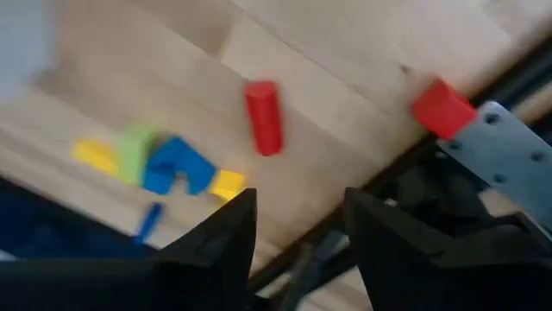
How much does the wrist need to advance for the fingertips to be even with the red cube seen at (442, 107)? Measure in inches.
approximately 4.3 in
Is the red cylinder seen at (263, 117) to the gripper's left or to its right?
left
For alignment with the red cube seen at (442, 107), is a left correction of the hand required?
no
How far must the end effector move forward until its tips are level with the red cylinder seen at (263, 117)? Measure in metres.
approximately 0.136 m
